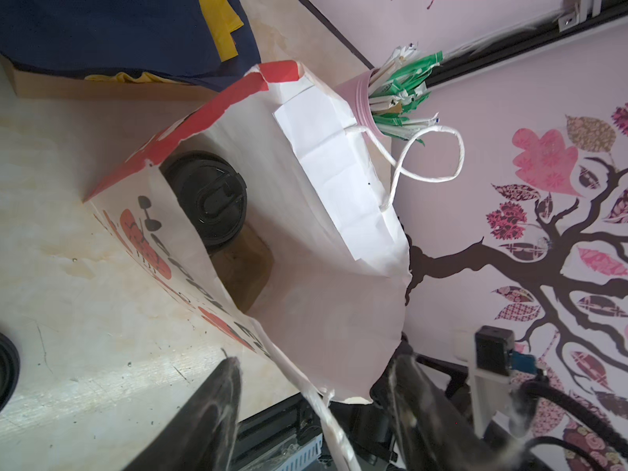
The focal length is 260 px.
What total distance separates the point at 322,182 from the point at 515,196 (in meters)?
0.620

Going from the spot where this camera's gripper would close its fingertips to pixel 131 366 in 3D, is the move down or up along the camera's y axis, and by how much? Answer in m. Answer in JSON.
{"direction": "down", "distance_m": 0.093}

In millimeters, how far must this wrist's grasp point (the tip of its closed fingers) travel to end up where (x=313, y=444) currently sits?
530

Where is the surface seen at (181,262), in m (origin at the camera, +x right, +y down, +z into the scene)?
(-0.055, 0.010, 0.109)

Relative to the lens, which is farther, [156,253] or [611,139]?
[611,139]

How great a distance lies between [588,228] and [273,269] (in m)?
0.639

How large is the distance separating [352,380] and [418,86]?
43.9 cm

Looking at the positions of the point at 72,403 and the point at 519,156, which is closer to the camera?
the point at 72,403

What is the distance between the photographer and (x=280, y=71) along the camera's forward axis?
0.144 meters

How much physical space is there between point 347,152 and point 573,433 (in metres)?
0.738

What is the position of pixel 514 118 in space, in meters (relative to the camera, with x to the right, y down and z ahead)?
(0.487, -0.266, 0.626)

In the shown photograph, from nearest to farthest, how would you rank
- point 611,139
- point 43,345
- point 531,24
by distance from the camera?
point 43,345 → point 611,139 → point 531,24

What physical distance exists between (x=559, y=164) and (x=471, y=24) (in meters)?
0.370

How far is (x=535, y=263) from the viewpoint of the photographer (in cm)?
59.0

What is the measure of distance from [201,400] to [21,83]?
310 millimetres

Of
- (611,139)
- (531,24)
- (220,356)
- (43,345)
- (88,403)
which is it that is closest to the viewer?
(43,345)

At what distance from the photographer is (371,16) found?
593 millimetres

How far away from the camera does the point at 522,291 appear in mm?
605

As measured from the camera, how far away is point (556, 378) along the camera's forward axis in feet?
1.844

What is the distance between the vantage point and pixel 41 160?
252mm

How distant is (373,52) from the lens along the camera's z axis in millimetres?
697

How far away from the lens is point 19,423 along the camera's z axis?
249 mm

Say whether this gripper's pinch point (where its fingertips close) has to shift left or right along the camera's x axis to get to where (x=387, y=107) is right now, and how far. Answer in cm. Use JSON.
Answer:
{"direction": "right", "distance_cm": 10.4}

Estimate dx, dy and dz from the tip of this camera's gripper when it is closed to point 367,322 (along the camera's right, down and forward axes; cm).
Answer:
(5.0, 2.8, 15.2)

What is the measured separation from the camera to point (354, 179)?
220 mm

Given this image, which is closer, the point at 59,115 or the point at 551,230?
the point at 59,115

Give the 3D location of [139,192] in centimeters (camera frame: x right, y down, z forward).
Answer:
(-7.1, -1.6, 10.6)
